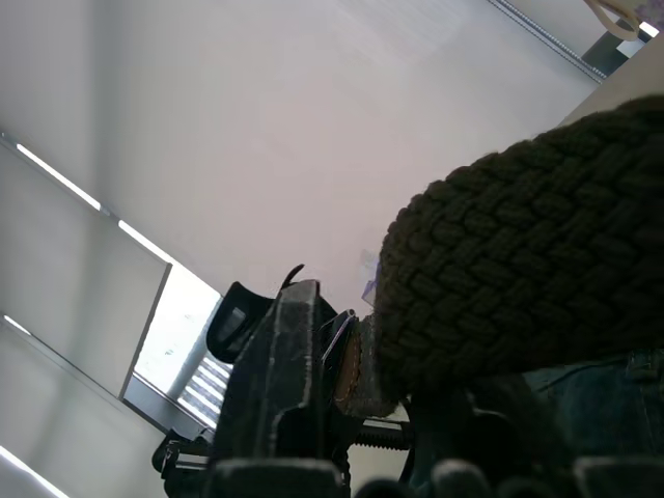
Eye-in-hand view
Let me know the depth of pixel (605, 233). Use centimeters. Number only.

6.3

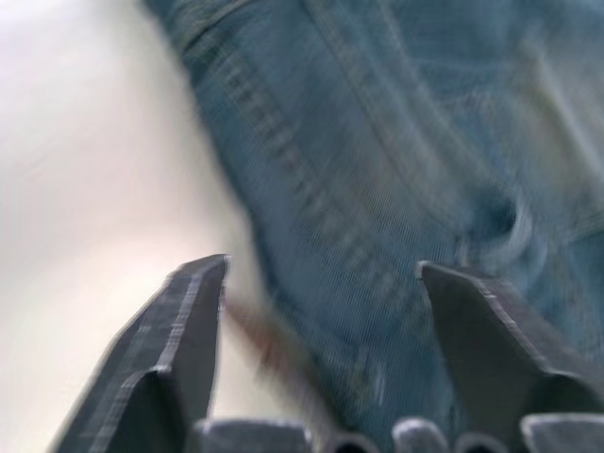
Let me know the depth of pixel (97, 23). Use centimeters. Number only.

17.7

